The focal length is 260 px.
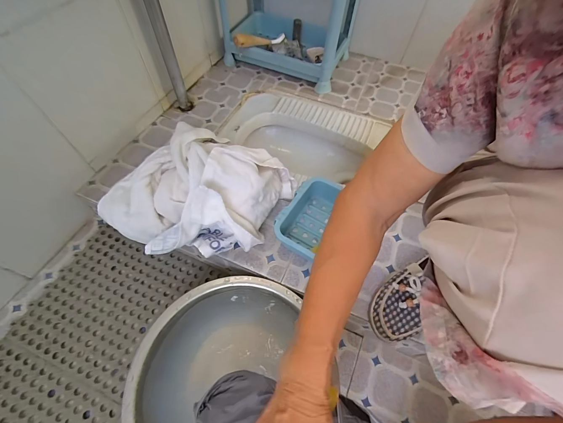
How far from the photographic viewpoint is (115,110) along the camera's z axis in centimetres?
63.4

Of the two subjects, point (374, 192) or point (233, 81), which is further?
point (233, 81)

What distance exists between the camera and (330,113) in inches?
31.16

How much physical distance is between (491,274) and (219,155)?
18.04 inches

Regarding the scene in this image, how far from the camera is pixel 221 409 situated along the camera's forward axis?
31.9cm

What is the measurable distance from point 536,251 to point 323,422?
23.4cm

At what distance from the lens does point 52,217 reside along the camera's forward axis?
0.608 metres

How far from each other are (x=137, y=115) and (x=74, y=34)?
0.250 metres

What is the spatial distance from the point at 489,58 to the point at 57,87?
670 millimetres

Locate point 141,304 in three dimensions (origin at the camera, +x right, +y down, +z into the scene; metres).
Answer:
(-0.302, 0.200, 0.568)

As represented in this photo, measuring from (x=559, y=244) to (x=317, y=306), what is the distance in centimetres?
21.0

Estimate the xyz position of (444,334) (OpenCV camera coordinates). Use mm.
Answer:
(119, 90, 193)

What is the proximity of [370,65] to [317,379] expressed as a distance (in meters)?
0.978

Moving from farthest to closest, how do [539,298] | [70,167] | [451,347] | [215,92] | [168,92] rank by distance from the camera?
[215,92]
[168,92]
[70,167]
[451,347]
[539,298]

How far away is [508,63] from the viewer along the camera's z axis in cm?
15.4

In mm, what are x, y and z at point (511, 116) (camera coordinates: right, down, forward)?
(150, -62, 172)

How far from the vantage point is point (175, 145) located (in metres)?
0.521

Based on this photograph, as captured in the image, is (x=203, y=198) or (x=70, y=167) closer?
(x=203, y=198)

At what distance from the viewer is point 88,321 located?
21.45 inches

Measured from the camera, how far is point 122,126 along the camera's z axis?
2.241ft

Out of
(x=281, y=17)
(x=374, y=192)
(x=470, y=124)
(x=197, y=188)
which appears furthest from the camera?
(x=281, y=17)

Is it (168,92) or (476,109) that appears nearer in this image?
(476,109)

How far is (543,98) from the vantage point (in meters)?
0.168
